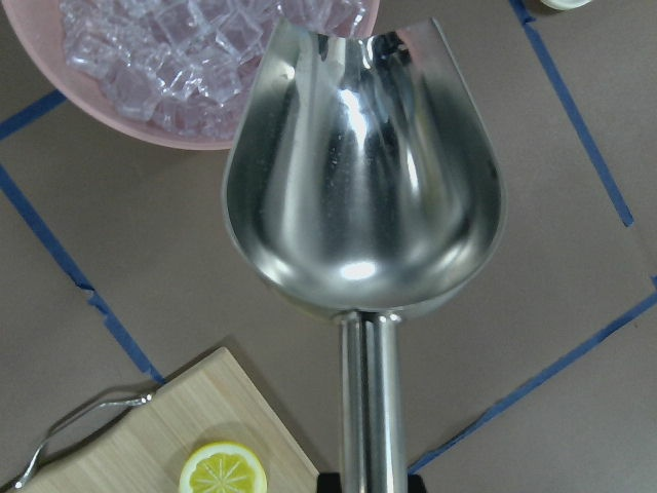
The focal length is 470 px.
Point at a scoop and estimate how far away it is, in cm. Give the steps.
Position in the image: (363, 195)
Opposite edges: (274, 287), (502, 187)
Size in the image = √((502 − 274)² + (287 − 187)²) = 249 px
Real size ≈ 6.8 cm
Distance = focal length × real size / size in the image = 470 × 6.8 / 249 = 12.8 cm
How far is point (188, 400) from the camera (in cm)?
35.7
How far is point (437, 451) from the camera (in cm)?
40.9
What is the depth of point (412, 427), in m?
0.403
